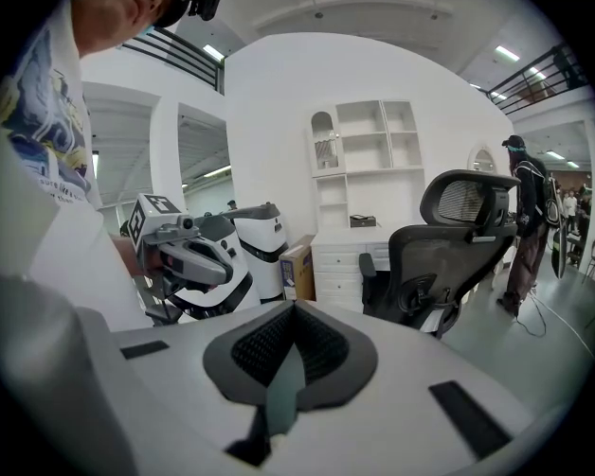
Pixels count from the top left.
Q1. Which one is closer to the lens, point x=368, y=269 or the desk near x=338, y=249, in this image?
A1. point x=368, y=269

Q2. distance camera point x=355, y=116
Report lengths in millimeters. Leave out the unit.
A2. 1069

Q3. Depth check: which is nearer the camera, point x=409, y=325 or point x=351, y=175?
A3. point x=409, y=325

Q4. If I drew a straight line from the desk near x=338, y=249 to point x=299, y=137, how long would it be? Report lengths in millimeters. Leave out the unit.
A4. 1204

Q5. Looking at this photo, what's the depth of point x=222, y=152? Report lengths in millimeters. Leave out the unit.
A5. 3033

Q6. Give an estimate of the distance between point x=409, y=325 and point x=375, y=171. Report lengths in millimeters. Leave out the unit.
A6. 1167

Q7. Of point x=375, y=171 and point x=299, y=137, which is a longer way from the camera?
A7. point x=299, y=137

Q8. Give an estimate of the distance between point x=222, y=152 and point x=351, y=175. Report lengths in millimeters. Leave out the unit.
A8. 3404

